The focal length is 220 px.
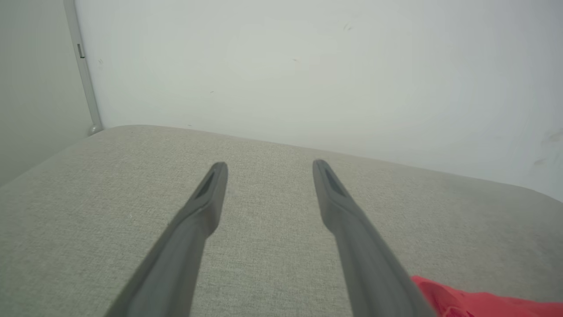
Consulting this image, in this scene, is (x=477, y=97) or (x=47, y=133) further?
(x=477, y=97)

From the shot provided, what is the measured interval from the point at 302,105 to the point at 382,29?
26.0 cm

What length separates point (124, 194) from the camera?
26.6 centimetres

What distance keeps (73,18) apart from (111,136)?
1.227 ft

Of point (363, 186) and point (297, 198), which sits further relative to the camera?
point (363, 186)

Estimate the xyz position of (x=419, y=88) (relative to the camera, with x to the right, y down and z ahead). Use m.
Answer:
(0.368, -0.165, 0.560)

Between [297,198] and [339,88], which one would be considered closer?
[297,198]

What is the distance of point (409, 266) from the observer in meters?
0.236

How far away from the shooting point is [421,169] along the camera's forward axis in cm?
47.3

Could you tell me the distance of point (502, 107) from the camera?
572mm

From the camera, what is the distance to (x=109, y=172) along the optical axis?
29.8 centimetres

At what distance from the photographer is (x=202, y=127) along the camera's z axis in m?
0.651

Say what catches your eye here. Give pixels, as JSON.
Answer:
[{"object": "garment", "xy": [484, 304]}]

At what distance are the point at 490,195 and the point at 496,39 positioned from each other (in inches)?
15.22

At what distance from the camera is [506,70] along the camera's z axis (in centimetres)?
52.6

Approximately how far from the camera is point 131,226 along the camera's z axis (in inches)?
9.00

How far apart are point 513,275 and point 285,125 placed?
52.4 cm

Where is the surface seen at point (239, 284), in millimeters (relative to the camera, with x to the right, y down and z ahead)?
(-37, 122, 194)
